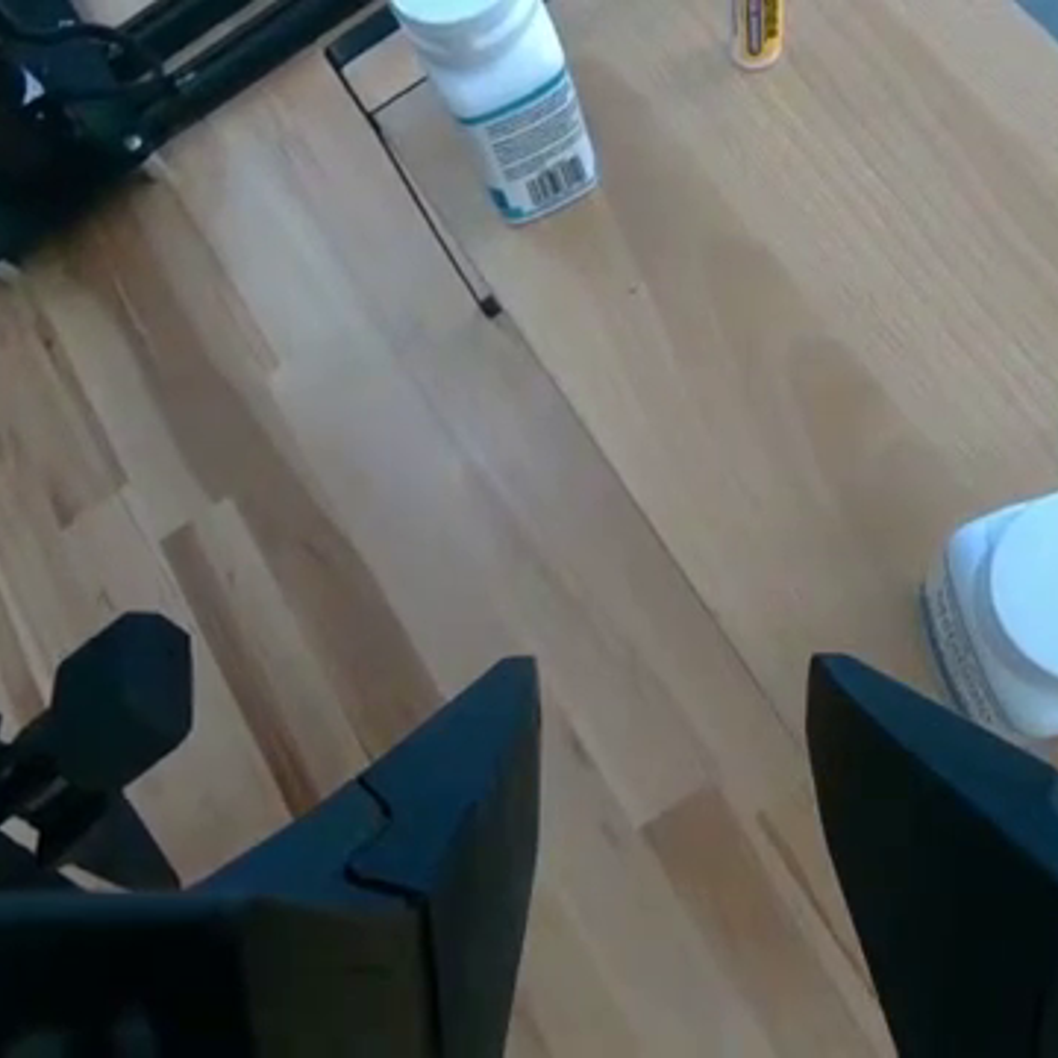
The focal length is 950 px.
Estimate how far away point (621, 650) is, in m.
0.423
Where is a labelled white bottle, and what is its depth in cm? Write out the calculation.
Position in the image: (506, 104)
Edge pixels: (453, 115), (566, 59)
Apparent span = √((566 - 453)² + (115 - 59)²) = 126 px
Physical span ≈ 3.5 cm
Distance = focal length × physical span / apparent span = 950 × 3.5 / 126 = 26.4 cm
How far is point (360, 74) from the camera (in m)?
0.323
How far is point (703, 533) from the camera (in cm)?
28.0
